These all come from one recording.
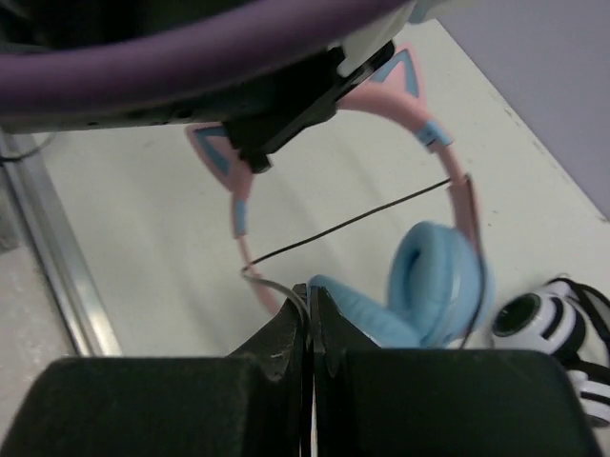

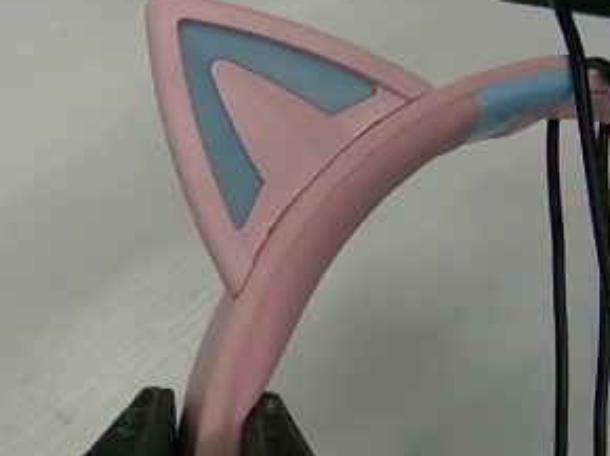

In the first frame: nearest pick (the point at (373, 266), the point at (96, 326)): The point at (96, 326).
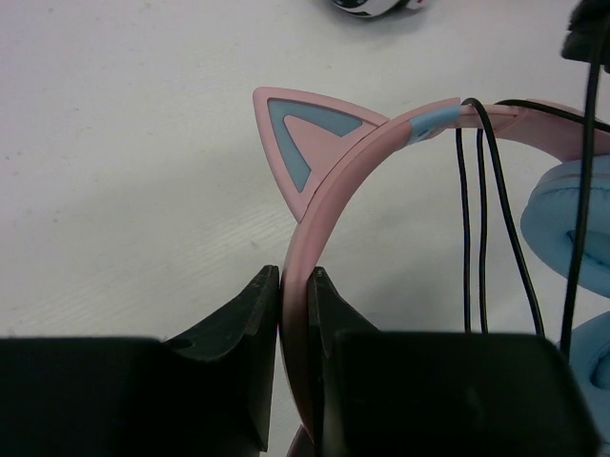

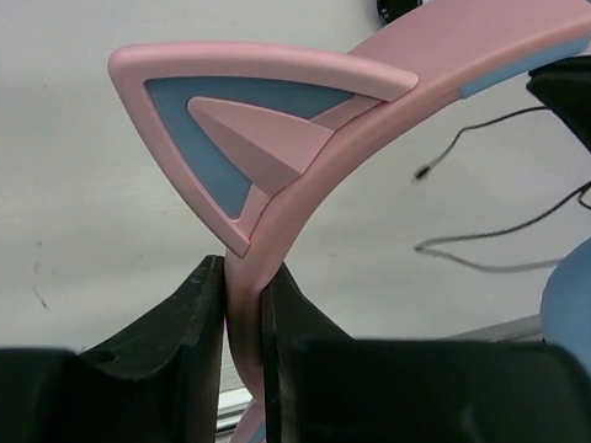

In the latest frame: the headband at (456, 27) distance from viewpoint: 9.6 cm.
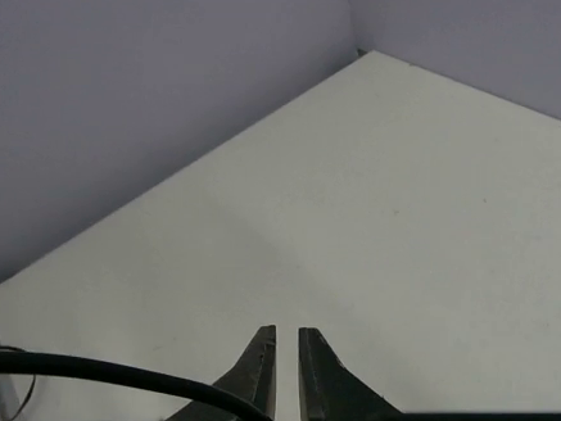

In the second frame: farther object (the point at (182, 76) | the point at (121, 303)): The point at (121, 303).
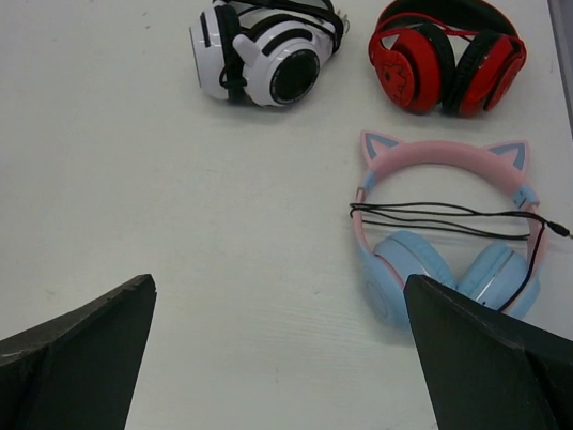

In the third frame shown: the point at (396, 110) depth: 35.5 cm.
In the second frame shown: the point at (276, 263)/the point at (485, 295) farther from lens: The point at (485, 295).
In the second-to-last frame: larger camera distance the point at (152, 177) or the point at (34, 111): The point at (152, 177).
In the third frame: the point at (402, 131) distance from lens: 14.5 cm.
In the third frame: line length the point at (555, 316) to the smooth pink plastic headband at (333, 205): 32.0 cm.
